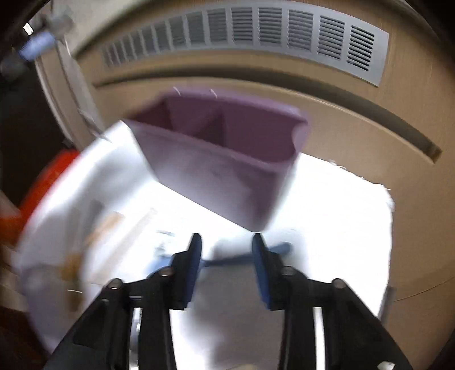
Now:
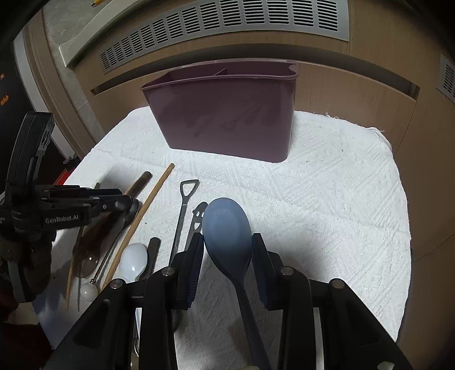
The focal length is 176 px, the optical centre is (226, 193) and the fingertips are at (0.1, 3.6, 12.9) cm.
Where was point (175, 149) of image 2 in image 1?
[158, 183]
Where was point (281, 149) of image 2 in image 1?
[260, 222]
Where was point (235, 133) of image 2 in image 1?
[218, 194]
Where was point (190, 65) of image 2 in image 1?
[187, 90]
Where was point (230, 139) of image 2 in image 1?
[213, 197]
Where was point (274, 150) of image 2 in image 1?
[253, 223]
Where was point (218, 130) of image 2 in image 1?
[202, 184]
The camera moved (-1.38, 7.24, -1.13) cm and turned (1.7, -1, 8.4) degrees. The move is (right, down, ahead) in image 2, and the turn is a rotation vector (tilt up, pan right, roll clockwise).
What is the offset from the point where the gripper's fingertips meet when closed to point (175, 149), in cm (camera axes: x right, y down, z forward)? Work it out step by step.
Match in image 1: (158, 183)
Lens distortion: small
Corrected for the turn = (158, 183) rotated by (-1.7, 1, -8.4) degrees = (161, 198)
Parallax in y = 198 - 149 = 49 px
Pixels from centre = 198 - 193 = 5 px
Depth = (focal length × move down - pixels from centre × move ahead) / parallax = (176 × 7.24 - 5 × (-1.13)) / 49 = (1274.24 - (-5.65)) / 49 = 1279.89 / 49 = 26.1 cm
Right of the camera ≈ -8.1 cm
Down from the camera ≈ -6.9 cm
Offset = (right, down, depth) - fingertips = (-8.1, -6.9, 26.1) - (0.1, 3.6, 12.9) = (-8.2, -10.5, 13.2) cm
If I closed now, would that point be between the fingertips? no
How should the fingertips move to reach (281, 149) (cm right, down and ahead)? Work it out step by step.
Match in image 1: (260, 222)
Lens distortion: small
Corrected for the turn = (260, 222) rotated by (-1.7, 1, -8.4) degrees = (268, 222)
Parallax in y = 222 - 149 = 73 px
Pixels from centre = 222 - 193 = 29 px
Depth = (focal length × move down - pixels from centre × move ahead) / parallax = (176 × 7.24 - 29 × (-1.13)) / 73 = (1274.24 - (-32.77)) / 73 = 1307.01 / 73 = 17.9 cm
Right of the camera ≈ 5.9 cm
Down from the camera ≈ -4.7 cm
Offset = (right, down, depth) - fingertips = (5.9, -4.7, 17.9) - (0.1, 3.6, 12.9) = (5.8, -8.3, 5.0) cm
If I closed now, would that point be between the fingertips? no
